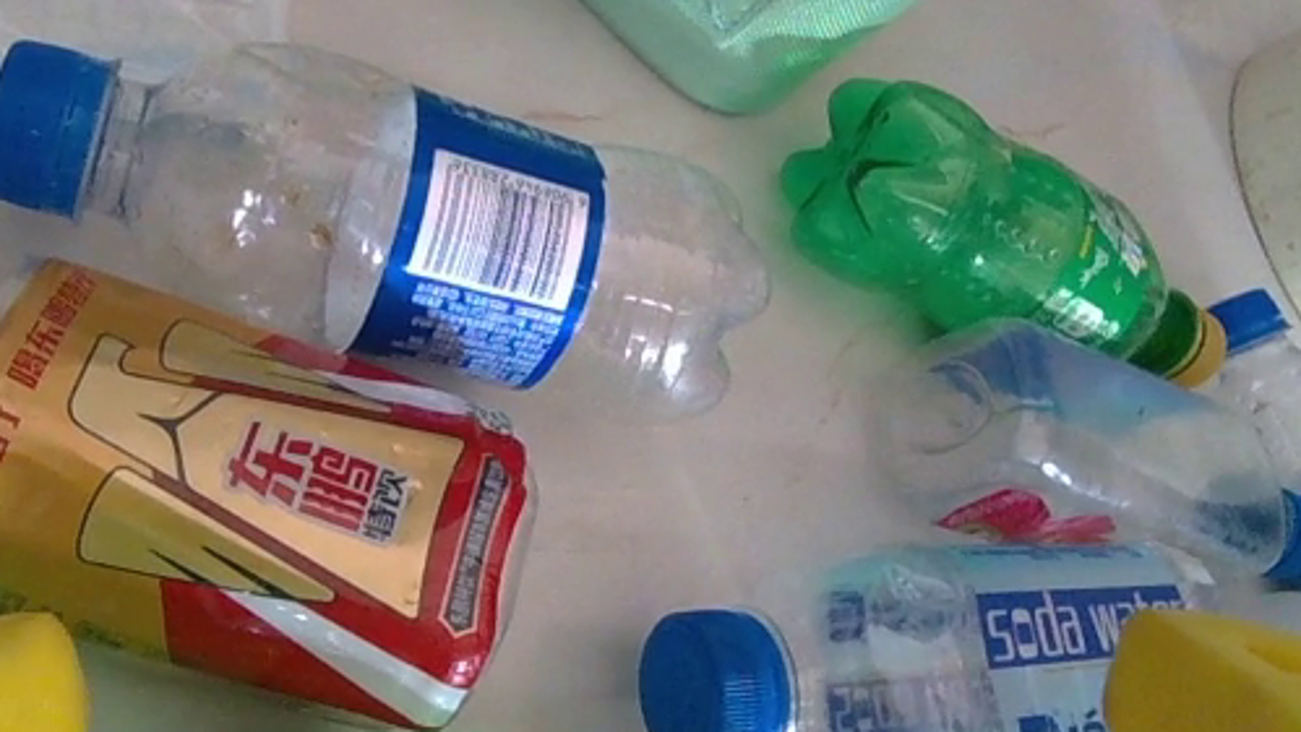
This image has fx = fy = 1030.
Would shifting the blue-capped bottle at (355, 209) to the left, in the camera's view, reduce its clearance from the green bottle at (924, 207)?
no
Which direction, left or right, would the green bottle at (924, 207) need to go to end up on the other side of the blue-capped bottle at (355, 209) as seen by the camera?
left
